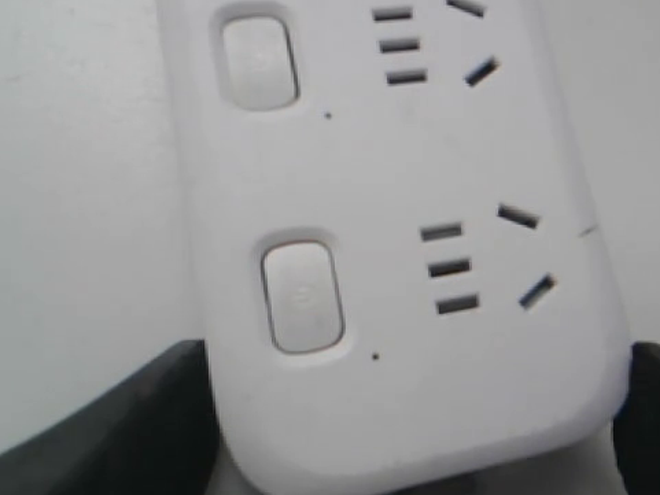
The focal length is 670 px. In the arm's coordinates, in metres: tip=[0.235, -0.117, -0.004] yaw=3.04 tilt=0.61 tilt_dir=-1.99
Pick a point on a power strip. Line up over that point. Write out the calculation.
Power strip: at (417, 396)
Going straight down, the gripper lands at: (424, 421)
Offset right in the picture ≈ -0.007 m
Offset up in the picture ≈ 0.004 m
Picture right, in the arm's axes = (cos(yaw), sin(yaw)) = (cos(3.04), sin(3.04)) = (-0.995, 0.101)
Picture up, in the arm's axes = (-sin(yaw), cos(yaw)) = (-0.101, -0.995)
Move = offset right × picture right + offset up × picture up = -0.007 × (-0.995, 0.101) + 0.004 × (-0.101, -0.995) = (0.007, -0.005) m
Goal = tip + move = (0.235, -0.117) + (0.007, -0.005) = (0.242, -0.122) m
Length of the move = √(0.007² + (-0.005)²) = 0.009 m
Lined up to begin with (within 0.02 m)? 0.009 < 0.02, so yes
